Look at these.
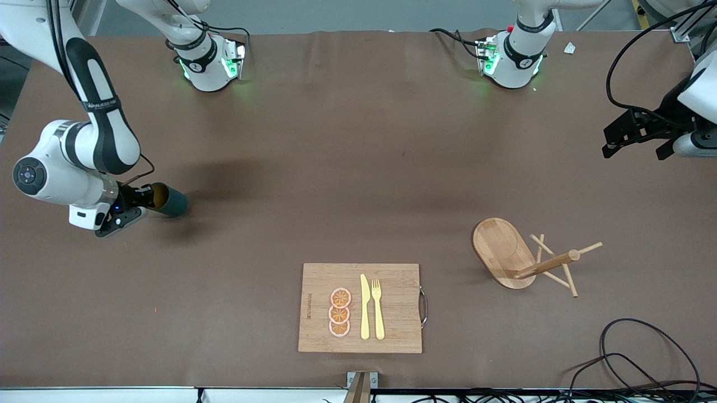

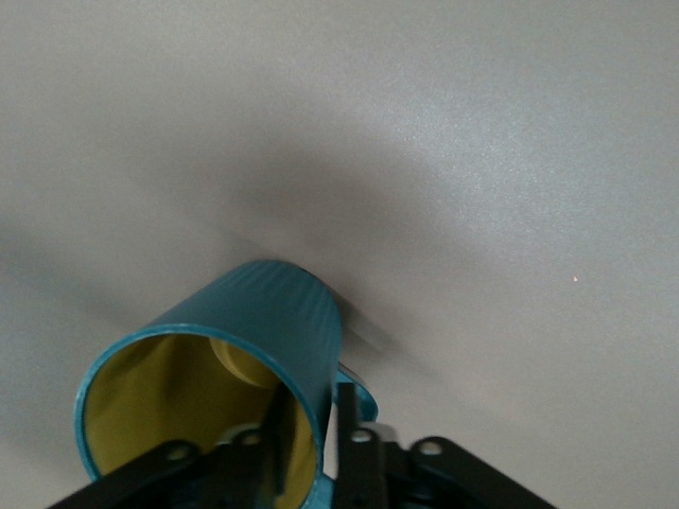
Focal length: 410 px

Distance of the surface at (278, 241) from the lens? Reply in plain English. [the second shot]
20.6 cm.
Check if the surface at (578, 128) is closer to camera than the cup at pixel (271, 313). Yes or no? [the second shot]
no
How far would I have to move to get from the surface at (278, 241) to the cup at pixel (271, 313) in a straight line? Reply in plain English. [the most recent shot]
About 6.6 cm, straight-line.
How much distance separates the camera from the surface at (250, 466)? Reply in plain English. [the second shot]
That's 10.4 cm.
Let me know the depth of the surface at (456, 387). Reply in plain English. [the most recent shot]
21.5 cm from the camera.
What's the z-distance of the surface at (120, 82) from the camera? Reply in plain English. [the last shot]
Somewhere near 19.6 cm.
